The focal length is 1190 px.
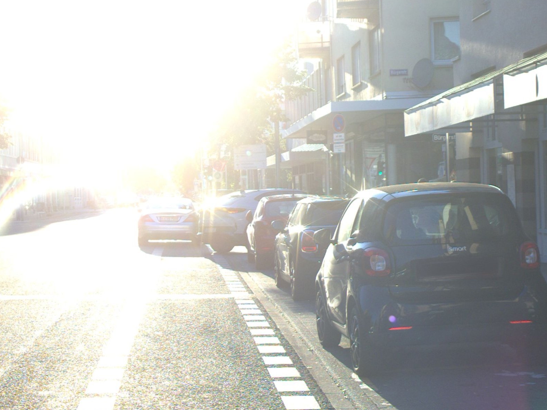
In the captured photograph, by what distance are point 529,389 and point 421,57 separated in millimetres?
27196

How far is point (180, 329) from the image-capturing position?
13305 mm

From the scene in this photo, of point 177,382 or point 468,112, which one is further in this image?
point 468,112

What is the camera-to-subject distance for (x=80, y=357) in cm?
1117

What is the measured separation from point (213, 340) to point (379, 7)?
82.3 feet

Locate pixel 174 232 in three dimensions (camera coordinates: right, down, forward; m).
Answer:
(-2.84, 0.79, 34.22)

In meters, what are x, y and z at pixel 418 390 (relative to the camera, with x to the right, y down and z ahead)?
(1.13, 1.43, 9.24)

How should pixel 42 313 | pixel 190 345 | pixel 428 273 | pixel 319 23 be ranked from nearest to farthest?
pixel 428 273 → pixel 190 345 → pixel 42 313 → pixel 319 23

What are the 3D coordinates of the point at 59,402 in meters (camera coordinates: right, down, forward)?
(-1.58, 1.45, 8.80)

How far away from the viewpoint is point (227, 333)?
13.0m

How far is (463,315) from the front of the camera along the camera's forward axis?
30.9 ft

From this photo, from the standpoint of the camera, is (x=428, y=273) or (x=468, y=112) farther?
(x=468, y=112)

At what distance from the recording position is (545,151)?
2139 centimetres

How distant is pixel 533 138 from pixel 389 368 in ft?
41.3

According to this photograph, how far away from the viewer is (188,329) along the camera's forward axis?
1330 centimetres

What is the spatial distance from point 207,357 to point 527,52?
1242 cm

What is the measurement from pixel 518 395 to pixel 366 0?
28.2m

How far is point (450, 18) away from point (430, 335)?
27.0 meters

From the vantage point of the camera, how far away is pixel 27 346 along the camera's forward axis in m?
11.9

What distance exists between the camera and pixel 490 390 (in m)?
9.08

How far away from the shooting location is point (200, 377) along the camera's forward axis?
9.96 m

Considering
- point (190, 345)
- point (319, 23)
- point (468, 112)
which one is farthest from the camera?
point (319, 23)
